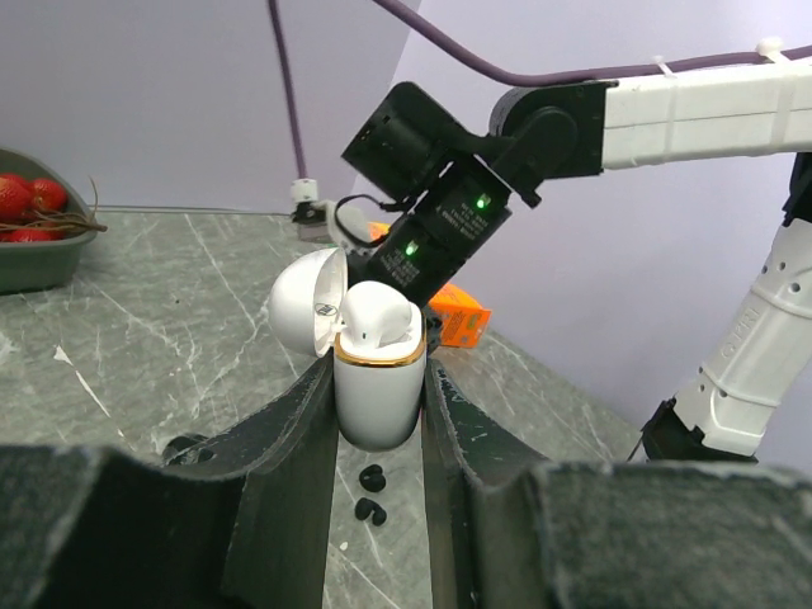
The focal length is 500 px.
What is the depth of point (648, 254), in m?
0.726
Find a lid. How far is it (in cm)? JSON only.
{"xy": [308, 291], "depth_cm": 12.8}
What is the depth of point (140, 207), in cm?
74.0
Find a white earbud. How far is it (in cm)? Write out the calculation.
Pixel: (376, 314)
Endpoints: (341, 315), (411, 315)
Span in the image = 411 - 341 = 70 px
Actual span: about 1.7 cm
Distance = focal length * actual span / span in the image = 500 * 1.7 / 70 = 12.1 cm
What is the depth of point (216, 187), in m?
0.836
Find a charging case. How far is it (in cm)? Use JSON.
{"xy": [378, 383], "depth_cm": 11.4}
